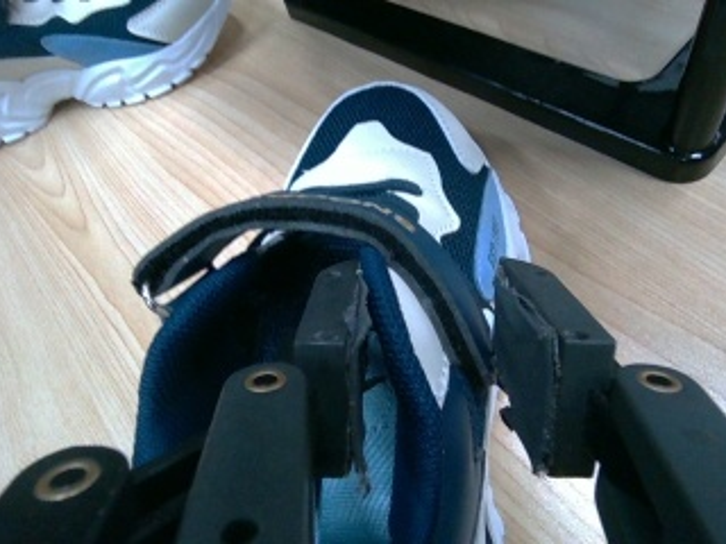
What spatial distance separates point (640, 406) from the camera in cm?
6.0

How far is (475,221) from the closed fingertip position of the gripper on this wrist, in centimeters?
3.9

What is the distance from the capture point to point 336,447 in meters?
0.070

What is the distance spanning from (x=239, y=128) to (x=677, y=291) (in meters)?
0.231

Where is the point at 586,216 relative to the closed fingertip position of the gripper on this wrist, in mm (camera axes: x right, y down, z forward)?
(74, -28, 79)

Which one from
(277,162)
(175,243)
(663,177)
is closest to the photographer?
(175,243)

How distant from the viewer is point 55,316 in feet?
0.820

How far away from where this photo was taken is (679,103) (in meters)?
0.165

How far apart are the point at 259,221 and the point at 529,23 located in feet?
0.759

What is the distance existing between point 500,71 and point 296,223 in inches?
7.07

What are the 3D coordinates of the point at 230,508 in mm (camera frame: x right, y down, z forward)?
(-13, 24, 50)

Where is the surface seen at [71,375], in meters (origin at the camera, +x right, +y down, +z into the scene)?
(-0.131, 0.047, 0.229)

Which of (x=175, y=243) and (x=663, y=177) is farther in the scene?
(x=663, y=177)

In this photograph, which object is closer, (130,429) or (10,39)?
(130,429)

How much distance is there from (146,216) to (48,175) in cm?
9.6

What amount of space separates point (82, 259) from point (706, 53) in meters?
0.286

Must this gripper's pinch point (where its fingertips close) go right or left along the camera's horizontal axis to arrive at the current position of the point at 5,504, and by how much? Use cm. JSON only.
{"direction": "left", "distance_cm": 5.2}

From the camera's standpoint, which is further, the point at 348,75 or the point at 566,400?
the point at 348,75

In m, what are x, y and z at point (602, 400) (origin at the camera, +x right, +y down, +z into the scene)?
(0.034, 0.018, 0.068)

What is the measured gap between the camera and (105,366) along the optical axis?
225mm

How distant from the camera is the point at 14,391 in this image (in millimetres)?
234

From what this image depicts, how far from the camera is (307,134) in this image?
0.262 m

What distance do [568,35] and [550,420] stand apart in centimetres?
23.5

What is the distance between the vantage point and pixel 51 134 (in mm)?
335

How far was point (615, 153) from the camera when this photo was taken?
197 mm

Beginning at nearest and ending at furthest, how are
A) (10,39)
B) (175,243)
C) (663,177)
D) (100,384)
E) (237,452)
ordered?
1. (237,452)
2. (175,243)
3. (663,177)
4. (100,384)
5. (10,39)

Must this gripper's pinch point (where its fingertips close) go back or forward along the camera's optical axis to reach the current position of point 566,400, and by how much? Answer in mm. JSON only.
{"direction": "back", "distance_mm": 42}
